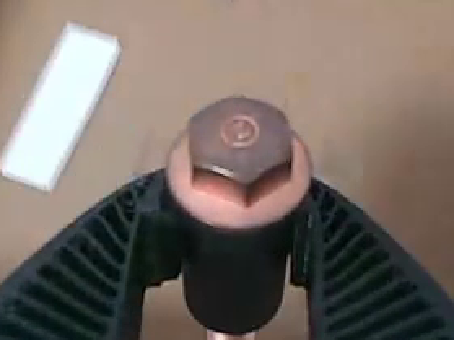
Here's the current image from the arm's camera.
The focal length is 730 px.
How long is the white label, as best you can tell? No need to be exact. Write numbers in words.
Five centimetres
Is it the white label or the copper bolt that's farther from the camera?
The white label
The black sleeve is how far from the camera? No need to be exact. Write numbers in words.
Twelve centimetres
